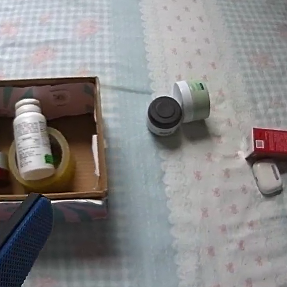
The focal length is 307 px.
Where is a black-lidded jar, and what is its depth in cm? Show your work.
Pixel: (164, 115)
Edges: (164, 96), (164, 135)
Apparent span = 135 − 96 = 39 px
True span ≈ 6.3 cm
Distance from the camera = focal length × true span / apparent span = 307 × 6.3 / 39 = 49.6 cm
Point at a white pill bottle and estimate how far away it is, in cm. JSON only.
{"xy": [31, 136], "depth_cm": 36.3}
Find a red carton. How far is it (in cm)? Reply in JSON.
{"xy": [278, 143], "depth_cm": 48.3}
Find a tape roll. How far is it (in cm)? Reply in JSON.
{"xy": [64, 166], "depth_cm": 39.5}
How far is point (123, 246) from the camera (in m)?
0.398
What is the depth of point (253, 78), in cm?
58.6
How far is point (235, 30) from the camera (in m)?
0.639
